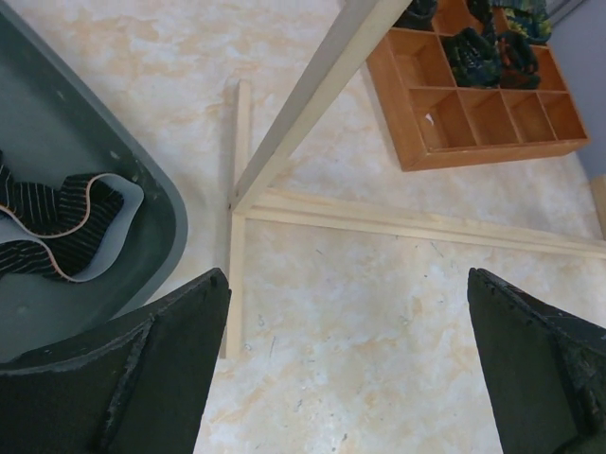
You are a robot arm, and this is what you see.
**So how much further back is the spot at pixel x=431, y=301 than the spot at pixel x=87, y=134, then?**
96mm

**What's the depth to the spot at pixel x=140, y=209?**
360mm

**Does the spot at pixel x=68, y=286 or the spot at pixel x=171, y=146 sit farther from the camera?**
the spot at pixel x=171, y=146

